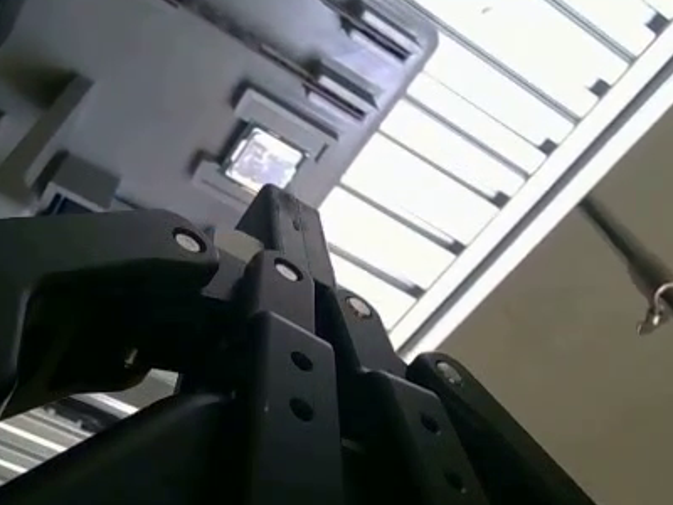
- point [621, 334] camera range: 154.8 cm
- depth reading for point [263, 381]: 8.3 cm
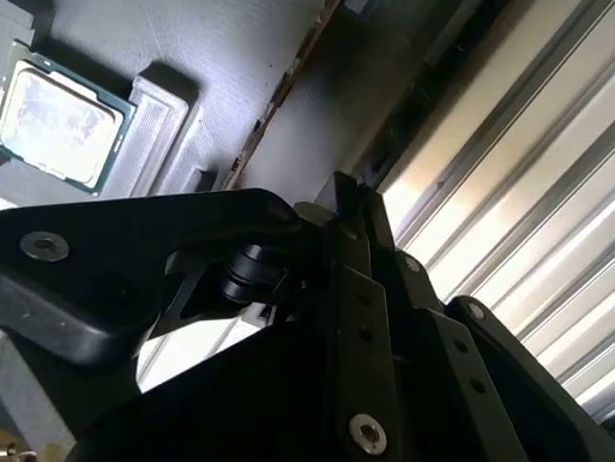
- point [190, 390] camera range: 7.1 cm
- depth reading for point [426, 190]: 17.9 cm
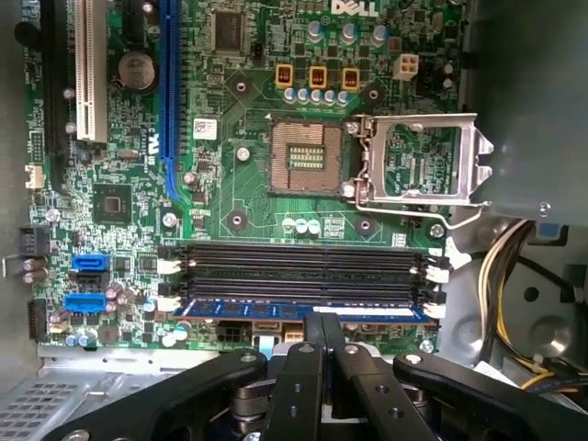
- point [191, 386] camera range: 9.5 cm
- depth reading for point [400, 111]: 20.7 cm
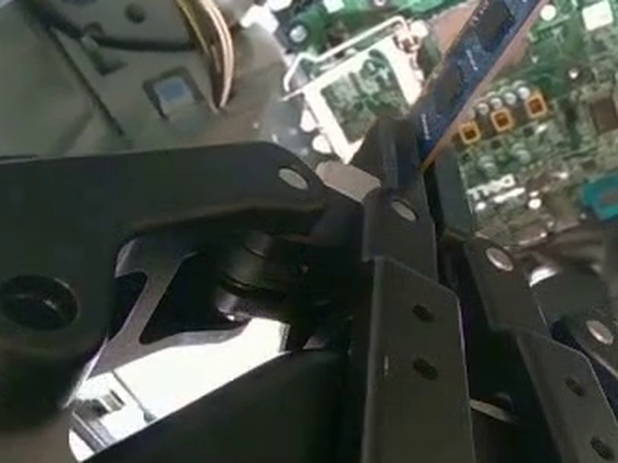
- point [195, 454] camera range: 6.9 cm
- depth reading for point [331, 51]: 35.4 cm
